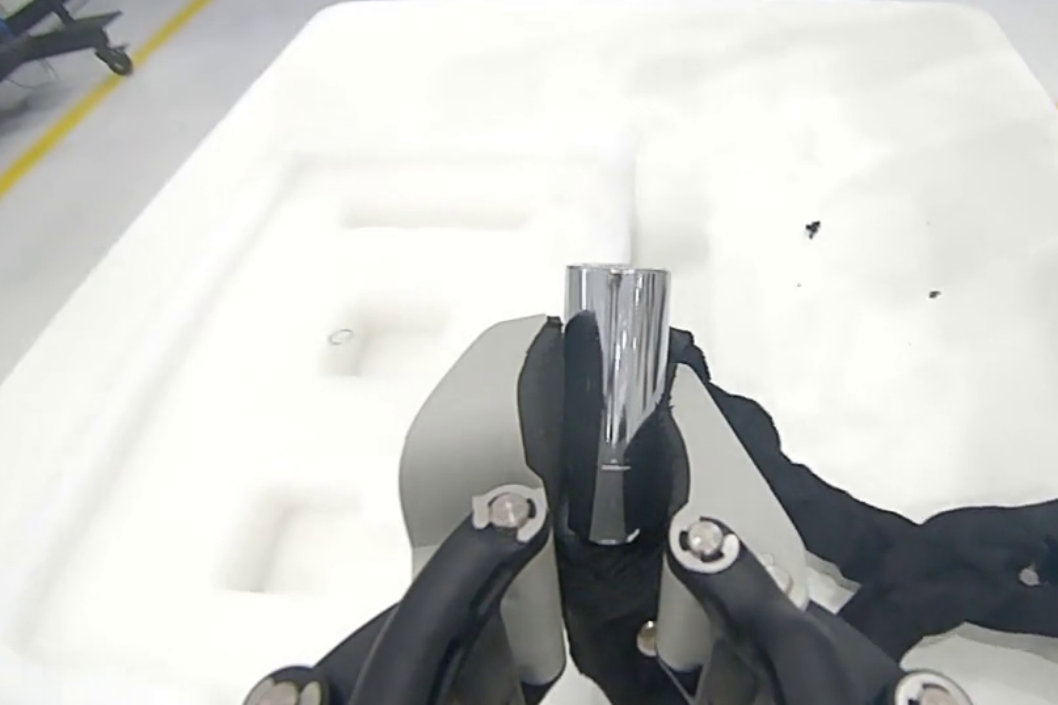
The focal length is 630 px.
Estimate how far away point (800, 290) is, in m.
0.321
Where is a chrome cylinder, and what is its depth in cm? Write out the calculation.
Pixel: (612, 307)
Endpoints: (613, 544), (617, 266)
Span in pixels = √((617 − 613)² + (544 − 266)²) = 278 px
Physical span ≈ 4.9 cm
Distance = focal length × physical span / span in pixels = 630 × 4.9 / 278 = 11.1 cm
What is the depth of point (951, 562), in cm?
20.4
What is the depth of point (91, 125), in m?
1.807
